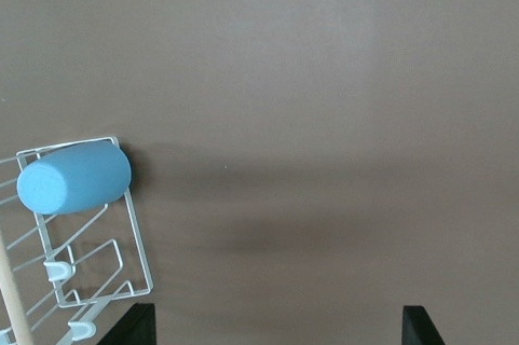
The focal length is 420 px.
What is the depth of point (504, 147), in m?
0.566
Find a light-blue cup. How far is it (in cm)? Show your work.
Position in the image: (84, 176)
Edges: (18, 195), (129, 163)
Apparent size = √((129 − 18)² + (195 − 163)²) = 116 px
Physical size ≈ 12.6 cm
Distance from the camera = focal length × physical size ÷ apparent size = 420 × 12.6 ÷ 116 = 45.6 cm
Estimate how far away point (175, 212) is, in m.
0.577
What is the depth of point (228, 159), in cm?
56.5
